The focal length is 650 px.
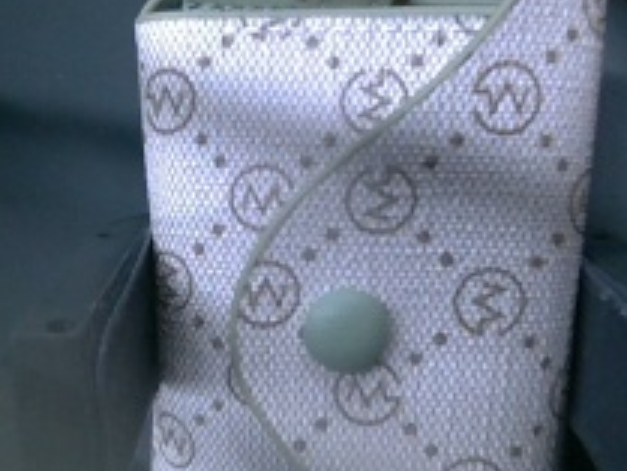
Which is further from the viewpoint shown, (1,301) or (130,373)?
(1,301)

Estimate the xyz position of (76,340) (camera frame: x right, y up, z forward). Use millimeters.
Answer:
(-24, -11, 66)

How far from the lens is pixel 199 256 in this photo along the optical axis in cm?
8.3

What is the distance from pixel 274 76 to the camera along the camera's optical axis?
0.08 metres

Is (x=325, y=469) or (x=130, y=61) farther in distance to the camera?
(x=130, y=61)

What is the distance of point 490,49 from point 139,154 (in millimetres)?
101

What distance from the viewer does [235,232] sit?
8.1 cm

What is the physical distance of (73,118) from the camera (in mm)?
164

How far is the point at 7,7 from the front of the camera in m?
0.17

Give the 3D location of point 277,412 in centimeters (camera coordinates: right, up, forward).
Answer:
(-0.5, -2.3, 8.4)

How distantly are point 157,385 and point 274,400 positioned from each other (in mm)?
17

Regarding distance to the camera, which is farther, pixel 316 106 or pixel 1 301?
pixel 1 301

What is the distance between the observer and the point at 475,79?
0.244 feet

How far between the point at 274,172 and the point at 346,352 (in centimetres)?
2.4

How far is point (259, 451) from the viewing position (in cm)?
8.6

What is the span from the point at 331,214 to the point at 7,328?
0.13 meters

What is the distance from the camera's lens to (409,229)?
3.10 inches

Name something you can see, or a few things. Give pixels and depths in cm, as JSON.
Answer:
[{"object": "grey key pouch", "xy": [373, 298], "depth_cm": 8.1}]
